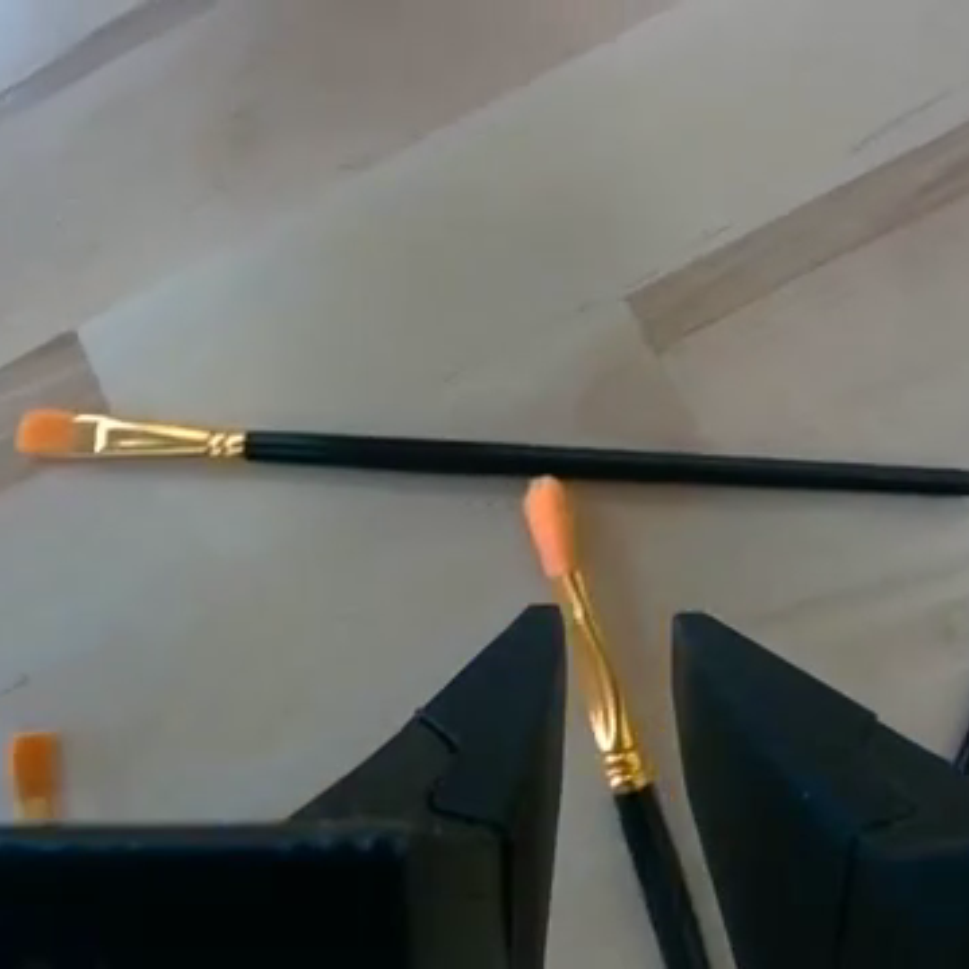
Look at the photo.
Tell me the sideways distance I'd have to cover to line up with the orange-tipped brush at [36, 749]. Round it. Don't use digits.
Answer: Left by ten centimetres
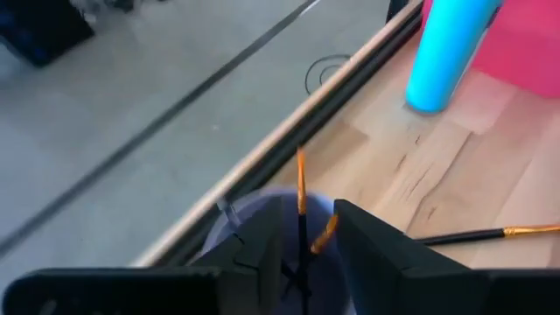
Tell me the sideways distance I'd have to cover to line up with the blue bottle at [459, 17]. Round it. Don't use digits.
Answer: Right by thirteen centimetres
